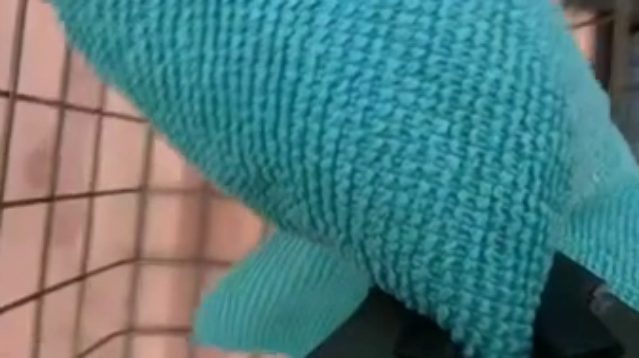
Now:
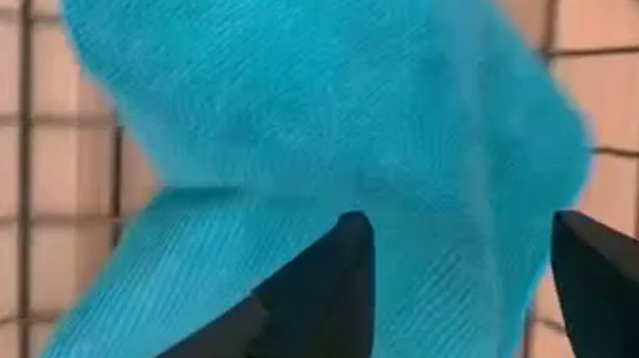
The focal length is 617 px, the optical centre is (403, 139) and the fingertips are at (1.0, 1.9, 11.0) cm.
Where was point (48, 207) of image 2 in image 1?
[161, 184]
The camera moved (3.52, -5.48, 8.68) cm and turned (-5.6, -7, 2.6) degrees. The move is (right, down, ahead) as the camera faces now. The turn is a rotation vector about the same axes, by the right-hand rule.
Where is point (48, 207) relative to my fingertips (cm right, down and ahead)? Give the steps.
In image 1: (161, 184)
Lens distortion: small
With the camera's turn undone = (161, 184) rotated by (5.6, 7, -2.6) degrees = (246, 132)
Shift in x = 246 − 48 = 198 px
Pixels from centre = 246 − 403 = -157 px
Depth = (focal length × move right − pixels from centre × move ahead) ÷ shift = (617 × 3.52 − (-157) × 8.68) ÷ 198 = (2171.84 − (-1362.76)) ÷ 198 = 3534.6 ÷ 198 = 17.9 cm
Right of the camera ≈ -10.5 cm
Down from the camera ≈ 2.0 cm
Offset = (right, down, depth) − fingertips = (-10.5, 2.0, 17.9) − (1.0, 1.9, 11.0) = (-11.5, 0.1, 6.9) cm
Between the fingers? no
